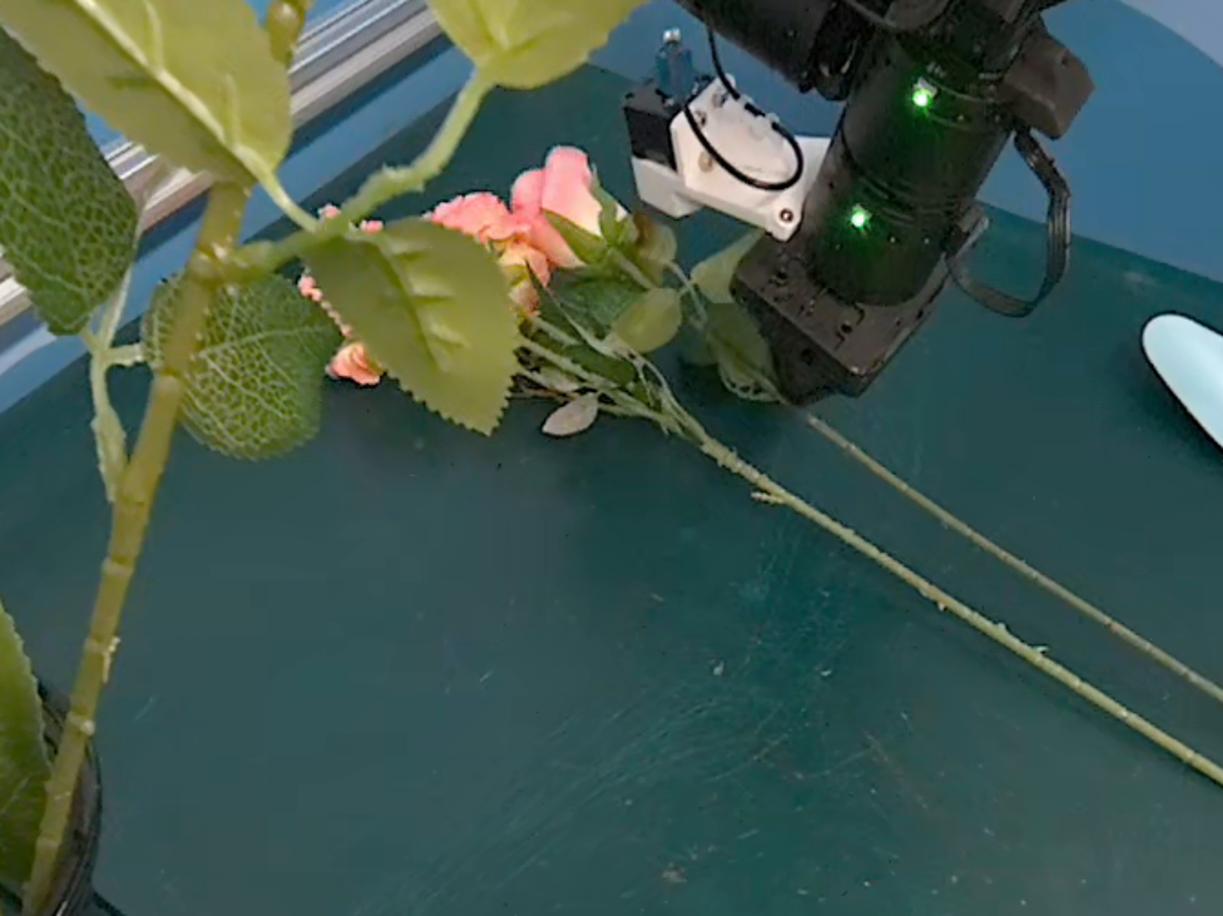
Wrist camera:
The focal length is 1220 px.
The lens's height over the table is 41.6 cm.
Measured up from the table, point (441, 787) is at 0.0 cm.
